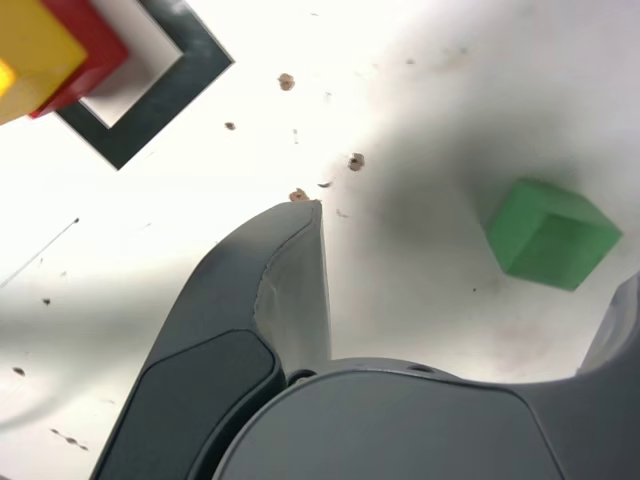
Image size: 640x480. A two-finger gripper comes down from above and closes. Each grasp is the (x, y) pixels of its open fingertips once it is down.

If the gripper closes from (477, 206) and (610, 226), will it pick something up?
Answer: Yes

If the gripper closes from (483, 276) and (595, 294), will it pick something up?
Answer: No

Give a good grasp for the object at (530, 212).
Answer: [[486, 182], [623, 214]]

